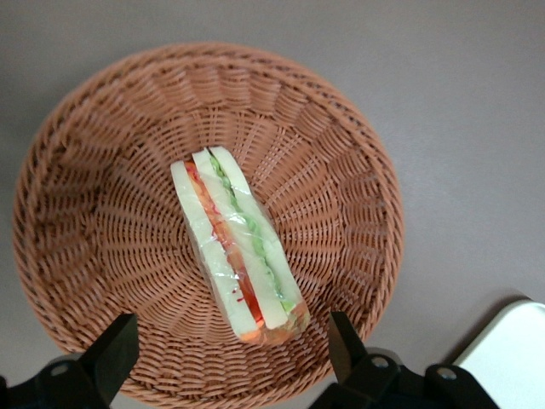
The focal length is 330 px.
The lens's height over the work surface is twenty-nine centimetres.
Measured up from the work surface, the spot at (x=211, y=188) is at six centimetres.
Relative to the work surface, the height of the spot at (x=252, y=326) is thirteen centimetres.
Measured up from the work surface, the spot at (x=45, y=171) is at five centimetres.
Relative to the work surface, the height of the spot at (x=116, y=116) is four centimetres.
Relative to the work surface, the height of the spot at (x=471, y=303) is zero centimetres.
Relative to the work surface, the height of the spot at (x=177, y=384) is four centimetres.
